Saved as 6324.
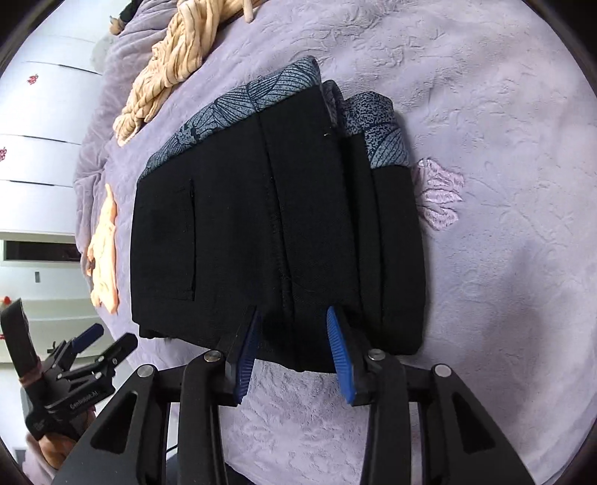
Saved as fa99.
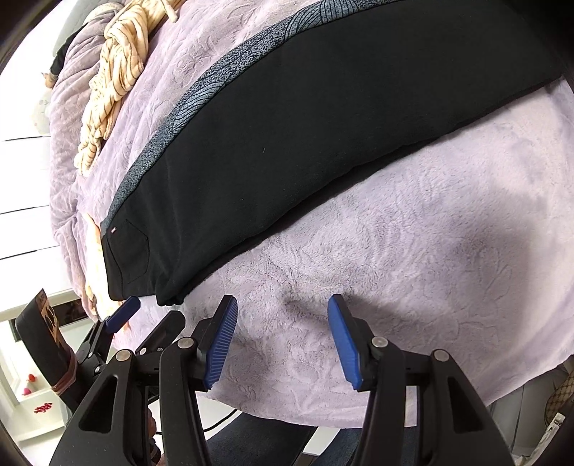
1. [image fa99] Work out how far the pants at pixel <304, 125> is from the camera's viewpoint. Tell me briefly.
Roughly 140 mm.
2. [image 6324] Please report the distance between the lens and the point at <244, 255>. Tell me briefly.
I'd estimate 138 mm.
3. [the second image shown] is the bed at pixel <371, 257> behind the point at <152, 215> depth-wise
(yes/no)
No.
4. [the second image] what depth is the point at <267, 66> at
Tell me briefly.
That's 151 mm.
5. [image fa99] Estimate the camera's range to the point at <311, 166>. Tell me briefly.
Around 140 mm.
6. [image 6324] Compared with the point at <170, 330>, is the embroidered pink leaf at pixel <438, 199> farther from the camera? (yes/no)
No.
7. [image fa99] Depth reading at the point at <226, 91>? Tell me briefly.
Estimated at 174 mm.
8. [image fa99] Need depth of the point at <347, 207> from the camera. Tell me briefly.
Depth: 131 mm.
